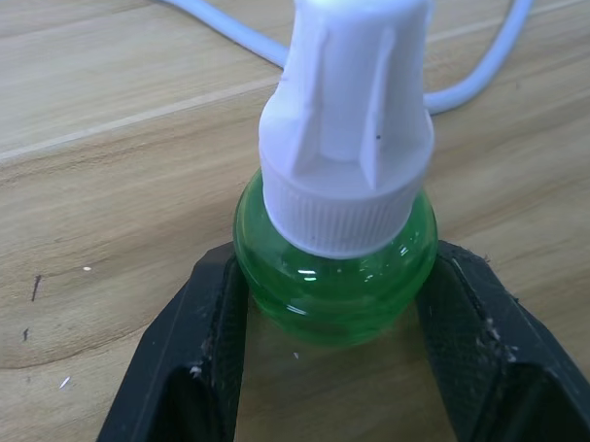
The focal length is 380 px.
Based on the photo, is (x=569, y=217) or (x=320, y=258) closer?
(x=320, y=258)

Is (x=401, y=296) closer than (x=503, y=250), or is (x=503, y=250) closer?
(x=401, y=296)

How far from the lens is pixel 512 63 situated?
0.14 metres

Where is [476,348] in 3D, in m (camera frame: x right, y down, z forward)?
(0.031, 0.021, 0.063)

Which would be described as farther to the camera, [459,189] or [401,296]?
[459,189]

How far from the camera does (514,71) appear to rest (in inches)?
5.45

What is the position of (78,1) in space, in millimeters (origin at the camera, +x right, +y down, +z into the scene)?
(-90, -91, 155)

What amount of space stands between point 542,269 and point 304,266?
75mm

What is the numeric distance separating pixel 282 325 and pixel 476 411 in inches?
1.50

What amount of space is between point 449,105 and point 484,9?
0.204ft

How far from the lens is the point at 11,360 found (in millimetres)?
92

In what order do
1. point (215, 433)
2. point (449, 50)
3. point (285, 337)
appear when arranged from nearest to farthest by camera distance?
point (215, 433) < point (285, 337) < point (449, 50)

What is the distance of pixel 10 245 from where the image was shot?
0.349 feet

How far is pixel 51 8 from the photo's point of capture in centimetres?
15.4

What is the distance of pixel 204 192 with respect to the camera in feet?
0.38

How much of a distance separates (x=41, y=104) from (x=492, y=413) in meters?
0.16

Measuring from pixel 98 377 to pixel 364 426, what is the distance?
64 mm

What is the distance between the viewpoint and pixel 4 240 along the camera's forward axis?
10.7 centimetres

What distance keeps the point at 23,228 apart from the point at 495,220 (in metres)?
0.14

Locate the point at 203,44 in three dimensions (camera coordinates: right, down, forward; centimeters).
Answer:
(-3.5, -6.8, 14.5)

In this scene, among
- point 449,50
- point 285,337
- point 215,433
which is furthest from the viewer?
point 449,50

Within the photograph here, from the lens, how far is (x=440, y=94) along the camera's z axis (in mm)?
127

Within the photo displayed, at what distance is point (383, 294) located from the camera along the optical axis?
70 mm
